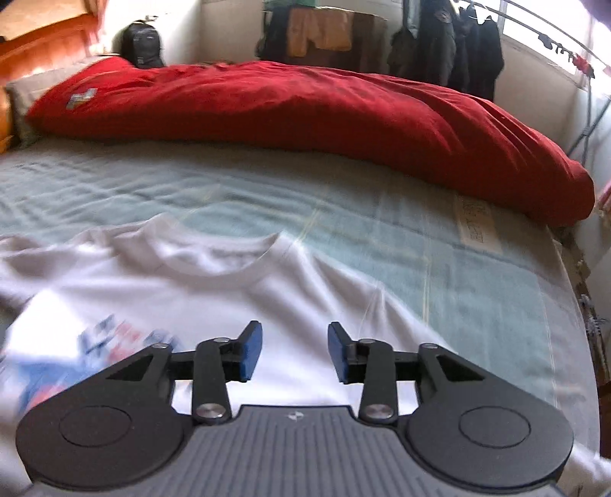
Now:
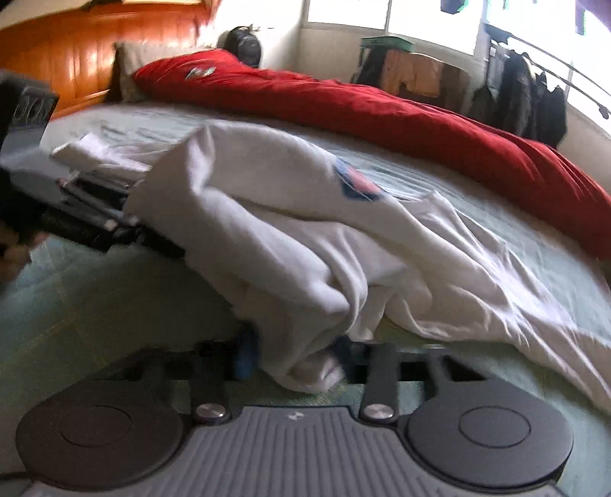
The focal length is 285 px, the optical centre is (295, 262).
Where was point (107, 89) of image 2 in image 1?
[7, 136]
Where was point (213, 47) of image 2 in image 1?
[107, 52]
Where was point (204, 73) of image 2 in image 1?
[84, 99]
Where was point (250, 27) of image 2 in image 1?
[145, 19]
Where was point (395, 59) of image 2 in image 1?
[300, 18]
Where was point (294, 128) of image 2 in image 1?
[160, 151]
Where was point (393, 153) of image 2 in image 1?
[265, 155]
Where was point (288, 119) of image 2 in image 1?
[157, 138]
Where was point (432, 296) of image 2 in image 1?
hidden
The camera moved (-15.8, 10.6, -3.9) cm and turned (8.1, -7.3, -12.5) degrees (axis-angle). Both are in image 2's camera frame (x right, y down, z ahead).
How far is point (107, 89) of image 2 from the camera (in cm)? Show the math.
Match in image 1: (7, 136)
Lens distortion: too large to triangulate
Estimated depth ≈ 95.4 cm
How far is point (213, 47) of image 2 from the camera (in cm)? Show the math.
Match in image 1: (107, 52)
Lens distortion: too large to triangulate
Estimated depth ≈ 138.3 cm
